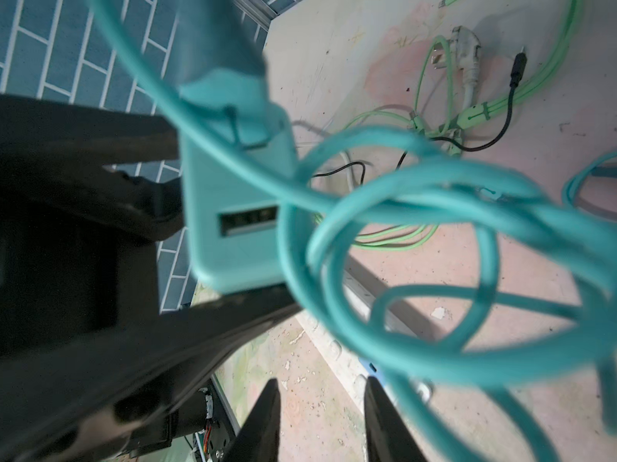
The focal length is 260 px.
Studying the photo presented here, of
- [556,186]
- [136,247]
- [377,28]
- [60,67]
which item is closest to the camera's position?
[136,247]

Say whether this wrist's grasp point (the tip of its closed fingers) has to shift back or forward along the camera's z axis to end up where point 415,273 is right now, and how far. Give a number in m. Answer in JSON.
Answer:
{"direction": "forward", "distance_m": 0.154}

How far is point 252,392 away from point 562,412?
1.241ft

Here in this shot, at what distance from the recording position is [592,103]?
0.579 feet

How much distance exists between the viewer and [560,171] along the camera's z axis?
18.2cm

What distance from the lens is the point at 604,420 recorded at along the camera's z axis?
0.453 feet

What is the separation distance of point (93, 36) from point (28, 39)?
91mm

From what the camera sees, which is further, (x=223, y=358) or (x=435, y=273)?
(x=435, y=273)

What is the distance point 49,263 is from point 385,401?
0.367ft

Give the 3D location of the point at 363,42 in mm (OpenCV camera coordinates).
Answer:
(78, -245, 369)

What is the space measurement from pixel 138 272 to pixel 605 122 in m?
0.287

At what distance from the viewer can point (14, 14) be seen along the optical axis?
1.498ft

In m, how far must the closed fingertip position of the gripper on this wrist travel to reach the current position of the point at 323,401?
0.245

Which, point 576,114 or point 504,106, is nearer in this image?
point 576,114

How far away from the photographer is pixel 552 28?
204 mm

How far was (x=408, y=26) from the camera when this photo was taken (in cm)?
31.5

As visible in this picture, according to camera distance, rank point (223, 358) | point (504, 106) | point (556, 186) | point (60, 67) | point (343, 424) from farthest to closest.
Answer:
point (60, 67) → point (343, 424) → point (504, 106) → point (556, 186) → point (223, 358)

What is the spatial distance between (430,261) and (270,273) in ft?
0.736

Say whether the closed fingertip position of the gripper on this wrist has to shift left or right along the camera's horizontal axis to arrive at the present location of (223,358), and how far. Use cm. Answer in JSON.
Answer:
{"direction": "left", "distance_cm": 2.9}

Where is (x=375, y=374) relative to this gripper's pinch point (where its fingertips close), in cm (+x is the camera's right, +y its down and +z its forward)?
(5.7, 6.4, 13.1)

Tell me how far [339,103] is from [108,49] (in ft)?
1.567

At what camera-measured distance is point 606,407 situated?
0.454 feet

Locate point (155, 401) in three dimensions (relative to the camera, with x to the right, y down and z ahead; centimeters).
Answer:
(-4.9, 5.1, 8.3)

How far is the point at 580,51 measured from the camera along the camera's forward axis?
0.188 metres

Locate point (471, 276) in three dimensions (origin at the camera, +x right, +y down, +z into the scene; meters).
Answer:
(0.135, 0.035, 0.210)

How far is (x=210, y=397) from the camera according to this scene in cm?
47.8

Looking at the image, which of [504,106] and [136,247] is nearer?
[136,247]
